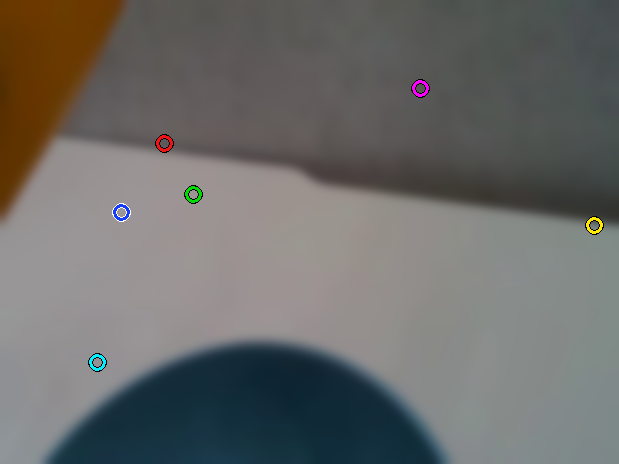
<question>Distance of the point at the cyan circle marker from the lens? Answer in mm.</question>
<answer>406 mm</answer>
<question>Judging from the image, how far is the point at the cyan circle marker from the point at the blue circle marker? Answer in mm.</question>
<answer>206 mm</answer>
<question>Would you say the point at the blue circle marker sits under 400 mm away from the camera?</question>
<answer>no</answer>
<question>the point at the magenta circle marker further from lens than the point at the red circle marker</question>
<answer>no</answer>
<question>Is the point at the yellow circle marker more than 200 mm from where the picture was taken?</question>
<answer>yes</answer>
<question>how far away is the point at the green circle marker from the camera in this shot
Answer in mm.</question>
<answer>587 mm</answer>
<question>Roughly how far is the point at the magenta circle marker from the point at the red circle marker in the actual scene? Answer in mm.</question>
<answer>329 mm</answer>
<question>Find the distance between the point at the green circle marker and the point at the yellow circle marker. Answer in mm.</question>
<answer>364 mm</answer>
